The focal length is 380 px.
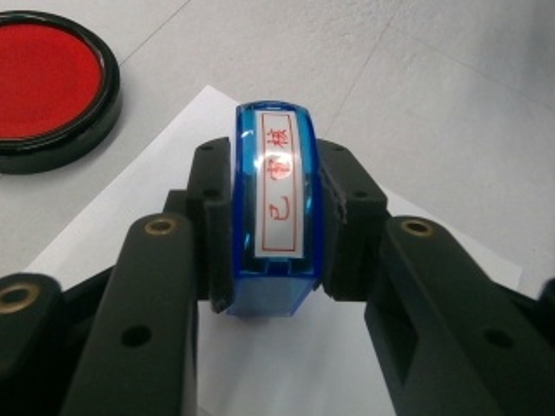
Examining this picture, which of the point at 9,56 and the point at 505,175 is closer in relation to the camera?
the point at 9,56

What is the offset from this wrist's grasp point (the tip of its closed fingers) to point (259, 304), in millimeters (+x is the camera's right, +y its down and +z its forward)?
(0, 34, 6)

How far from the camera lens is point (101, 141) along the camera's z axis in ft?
0.45

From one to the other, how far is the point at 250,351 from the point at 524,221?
0.13 metres

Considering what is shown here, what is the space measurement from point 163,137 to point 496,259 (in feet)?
0.47

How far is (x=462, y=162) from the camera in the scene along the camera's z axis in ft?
0.58

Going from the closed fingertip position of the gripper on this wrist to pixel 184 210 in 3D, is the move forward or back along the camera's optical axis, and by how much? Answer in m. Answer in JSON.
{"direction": "back", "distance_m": 0.020}

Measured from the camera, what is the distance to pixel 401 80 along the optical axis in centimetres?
19.2

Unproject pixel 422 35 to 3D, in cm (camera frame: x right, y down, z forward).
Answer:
(7.8, -9.4, 21.2)

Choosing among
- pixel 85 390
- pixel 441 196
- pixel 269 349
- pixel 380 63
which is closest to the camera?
pixel 85 390

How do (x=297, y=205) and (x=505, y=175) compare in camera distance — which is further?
(x=505, y=175)

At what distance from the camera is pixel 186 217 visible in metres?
0.09

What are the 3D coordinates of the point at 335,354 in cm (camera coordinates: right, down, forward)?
(1.9, 4.8, 12.6)

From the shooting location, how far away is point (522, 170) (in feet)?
0.60

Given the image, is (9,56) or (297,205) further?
(9,56)

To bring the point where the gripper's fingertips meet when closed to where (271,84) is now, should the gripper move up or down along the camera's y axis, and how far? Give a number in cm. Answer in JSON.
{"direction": "up", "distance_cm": 5.2}

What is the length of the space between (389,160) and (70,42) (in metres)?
0.14

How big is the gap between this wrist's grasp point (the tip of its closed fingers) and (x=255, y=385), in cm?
6.0

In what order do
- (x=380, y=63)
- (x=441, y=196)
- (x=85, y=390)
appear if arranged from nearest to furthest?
(x=85, y=390), (x=441, y=196), (x=380, y=63)

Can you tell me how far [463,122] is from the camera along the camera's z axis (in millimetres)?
189

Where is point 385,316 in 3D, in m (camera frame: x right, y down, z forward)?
(0.023, 0.023, 0.082)

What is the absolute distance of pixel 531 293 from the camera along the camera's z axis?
0.15 m

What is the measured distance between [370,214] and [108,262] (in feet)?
0.28

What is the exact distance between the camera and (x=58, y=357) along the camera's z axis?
5.7 cm

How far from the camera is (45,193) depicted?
0.409 feet

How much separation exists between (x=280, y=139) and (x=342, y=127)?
0.08 m

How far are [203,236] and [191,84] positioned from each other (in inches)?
3.89
